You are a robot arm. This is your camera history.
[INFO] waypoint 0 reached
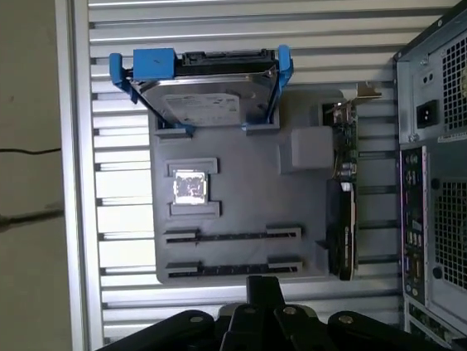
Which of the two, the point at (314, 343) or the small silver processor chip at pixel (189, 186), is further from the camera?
The small silver processor chip at pixel (189, 186)
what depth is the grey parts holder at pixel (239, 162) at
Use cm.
36.0 cm
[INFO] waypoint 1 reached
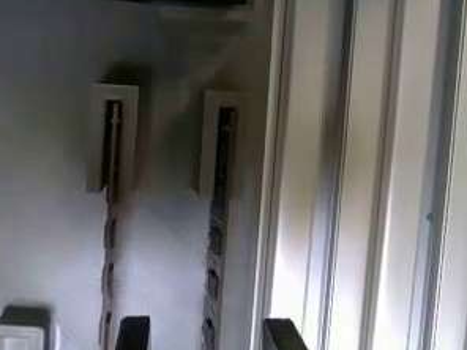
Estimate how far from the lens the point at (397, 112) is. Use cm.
23.2 cm
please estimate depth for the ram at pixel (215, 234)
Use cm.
22.3 cm
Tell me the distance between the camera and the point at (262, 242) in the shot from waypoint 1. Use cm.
23.1 cm
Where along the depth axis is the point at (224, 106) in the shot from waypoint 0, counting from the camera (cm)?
27.6 cm
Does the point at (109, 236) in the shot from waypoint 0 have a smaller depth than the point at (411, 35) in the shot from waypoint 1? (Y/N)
N
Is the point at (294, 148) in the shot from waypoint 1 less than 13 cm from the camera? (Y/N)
N
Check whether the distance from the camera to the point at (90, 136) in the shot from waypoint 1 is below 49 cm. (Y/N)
Y
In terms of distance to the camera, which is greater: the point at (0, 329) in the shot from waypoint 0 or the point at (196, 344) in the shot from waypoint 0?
The point at (0, 329) in the shot from waypoint 0
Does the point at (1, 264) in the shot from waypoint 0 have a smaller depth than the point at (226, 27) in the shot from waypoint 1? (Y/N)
N
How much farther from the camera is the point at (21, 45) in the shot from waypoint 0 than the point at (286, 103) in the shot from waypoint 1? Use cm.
93.6 cm
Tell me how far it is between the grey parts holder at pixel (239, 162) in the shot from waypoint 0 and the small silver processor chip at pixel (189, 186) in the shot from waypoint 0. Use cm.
6.0 cm
